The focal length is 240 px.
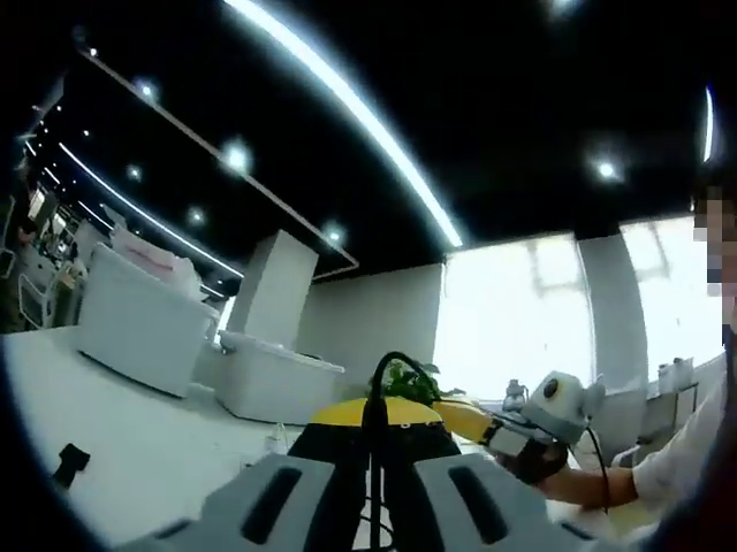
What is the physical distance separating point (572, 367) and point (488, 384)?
3.108 feet

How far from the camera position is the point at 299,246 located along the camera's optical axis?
3.39 metres

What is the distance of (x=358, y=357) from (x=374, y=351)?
0.27 meters

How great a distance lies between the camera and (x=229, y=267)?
475.8 centimetres

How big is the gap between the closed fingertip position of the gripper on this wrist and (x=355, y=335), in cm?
347.4

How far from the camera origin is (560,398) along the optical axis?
0.568ft

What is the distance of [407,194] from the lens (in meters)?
2.68

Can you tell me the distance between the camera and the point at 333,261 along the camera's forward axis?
4124mm

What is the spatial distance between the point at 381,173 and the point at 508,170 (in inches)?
54.90

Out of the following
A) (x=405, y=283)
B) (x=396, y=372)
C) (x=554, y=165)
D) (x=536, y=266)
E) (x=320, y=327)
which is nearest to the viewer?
(x=396, y=372)

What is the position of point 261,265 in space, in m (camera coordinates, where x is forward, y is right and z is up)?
(2.974, -1.519, 0.211)

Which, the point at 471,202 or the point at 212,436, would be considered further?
the point at 471,202

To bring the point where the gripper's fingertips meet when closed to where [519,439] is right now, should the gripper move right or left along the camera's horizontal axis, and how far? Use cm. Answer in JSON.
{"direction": "right", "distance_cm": 12.7}

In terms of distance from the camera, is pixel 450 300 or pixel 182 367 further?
pixel 450 300

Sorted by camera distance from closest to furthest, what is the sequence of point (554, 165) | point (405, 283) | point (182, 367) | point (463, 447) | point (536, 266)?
point (182, 367)
point (463, 447)
point (554, 165)
point (536, 266)
point (405, 283)

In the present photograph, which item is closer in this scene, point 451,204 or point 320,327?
point 451,204

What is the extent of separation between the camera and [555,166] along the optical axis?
186.9 cm

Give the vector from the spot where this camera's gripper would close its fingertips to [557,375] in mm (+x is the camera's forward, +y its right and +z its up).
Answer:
(72, 201, -53)

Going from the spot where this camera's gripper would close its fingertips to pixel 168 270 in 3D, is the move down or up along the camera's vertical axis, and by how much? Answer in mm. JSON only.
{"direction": "up", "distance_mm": 76}

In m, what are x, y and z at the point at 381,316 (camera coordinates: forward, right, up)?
(3.390, 0.073, -0.503)

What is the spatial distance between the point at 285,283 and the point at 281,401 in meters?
2.63

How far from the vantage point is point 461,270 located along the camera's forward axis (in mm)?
3043

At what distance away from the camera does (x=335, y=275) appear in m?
4.50

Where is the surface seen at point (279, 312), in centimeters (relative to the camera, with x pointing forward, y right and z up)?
(292.9, -124.6, -40.1)

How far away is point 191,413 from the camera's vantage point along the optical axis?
390 mm

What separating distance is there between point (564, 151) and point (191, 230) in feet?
19.78

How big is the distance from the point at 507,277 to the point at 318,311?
3.19 metres
